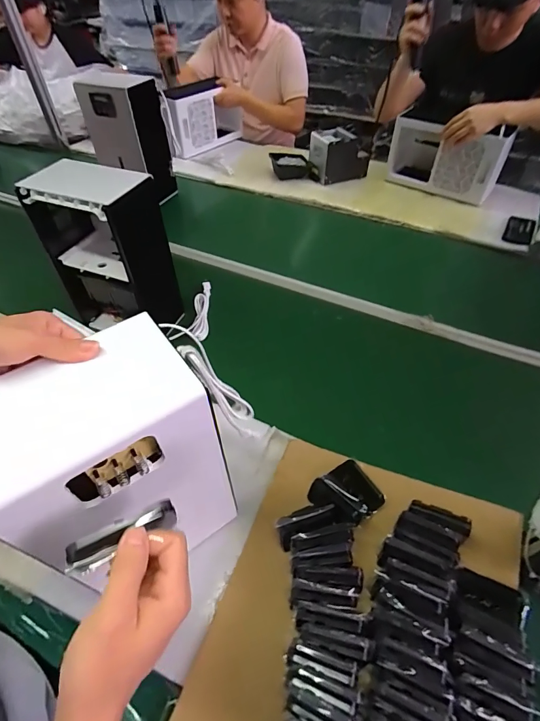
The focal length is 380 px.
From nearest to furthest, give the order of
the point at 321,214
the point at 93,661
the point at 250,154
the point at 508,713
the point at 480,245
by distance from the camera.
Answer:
the point at 93,661, the point at 508,713, the point at 480,245, the point at 321,214, the point at 250,154

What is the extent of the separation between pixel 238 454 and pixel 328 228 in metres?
0.971

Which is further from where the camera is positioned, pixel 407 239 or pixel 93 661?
pixel 407 239

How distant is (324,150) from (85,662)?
1.484 metres

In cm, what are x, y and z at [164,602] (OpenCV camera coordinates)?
(-7.5, 17.3, 26.9)

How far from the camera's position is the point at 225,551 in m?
0.578

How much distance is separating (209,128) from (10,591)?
1.680 m

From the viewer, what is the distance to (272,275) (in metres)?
1.055

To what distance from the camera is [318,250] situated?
1411 millimetres

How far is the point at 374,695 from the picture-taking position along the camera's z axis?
42.5 cm

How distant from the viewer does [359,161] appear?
140.4cm

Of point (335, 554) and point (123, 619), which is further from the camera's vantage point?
point (335, 554)

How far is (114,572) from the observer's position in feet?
0.867

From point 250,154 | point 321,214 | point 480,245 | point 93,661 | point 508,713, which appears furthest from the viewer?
point 250,154

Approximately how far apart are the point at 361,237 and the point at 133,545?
1248 mm

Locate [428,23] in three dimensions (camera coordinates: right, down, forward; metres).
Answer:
(0.462, -0.981, 1.099)

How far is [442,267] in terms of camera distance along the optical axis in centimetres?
124.1

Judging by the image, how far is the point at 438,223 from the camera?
120.1 cm

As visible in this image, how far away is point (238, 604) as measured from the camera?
596 mm

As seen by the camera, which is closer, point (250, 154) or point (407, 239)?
point (407, 239)

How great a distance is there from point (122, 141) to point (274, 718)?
4.864 ft

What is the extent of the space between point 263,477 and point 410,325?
1.707 ft

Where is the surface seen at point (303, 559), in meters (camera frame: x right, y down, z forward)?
(0.046, 0.270, 0.513)
